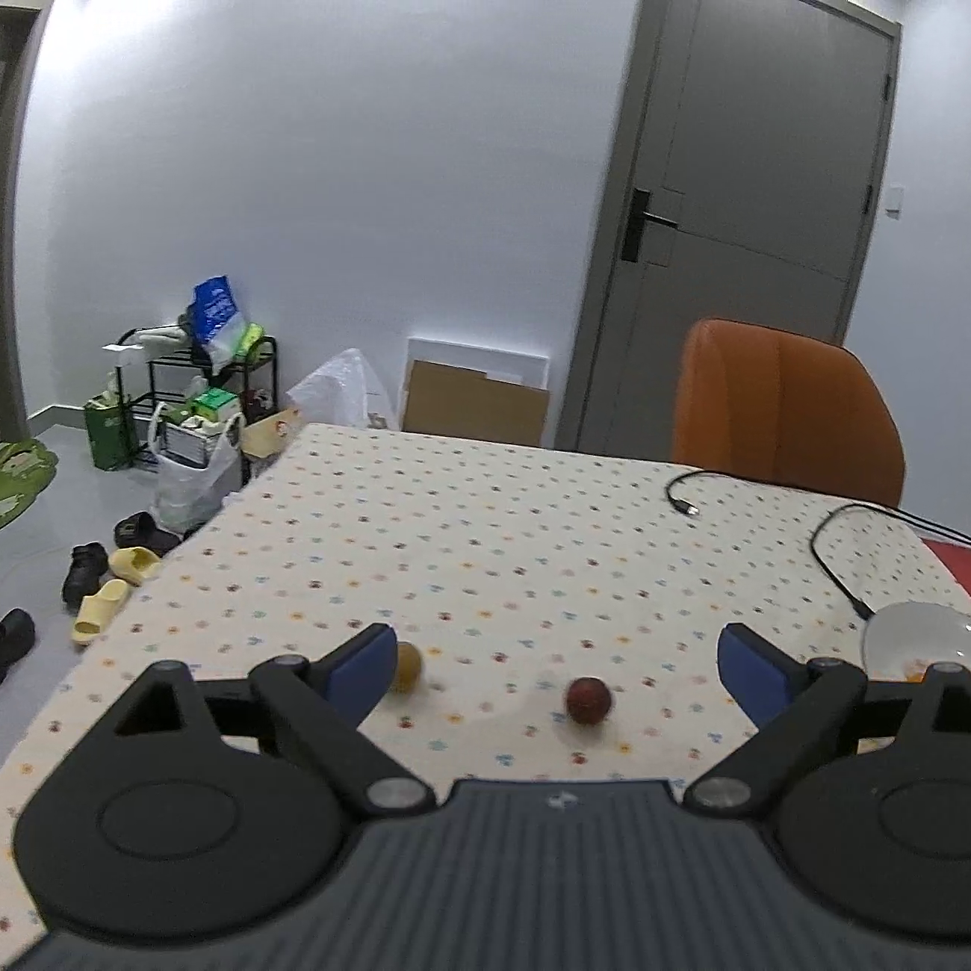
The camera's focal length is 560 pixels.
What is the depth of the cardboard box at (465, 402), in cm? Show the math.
Physical size: about 44.3 cm
Endpoints: (407, 394), (544, 415)
Apparent size = sqrt((544 - 407)^2 + (415 - 394)^2) = 139 px
Distance from the camera = focal length * physical size / apparent size = 560 * 44.3 / 139 = 178.5 cm
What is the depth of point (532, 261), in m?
1.59
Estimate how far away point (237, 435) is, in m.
1.48
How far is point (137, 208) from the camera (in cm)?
139.7
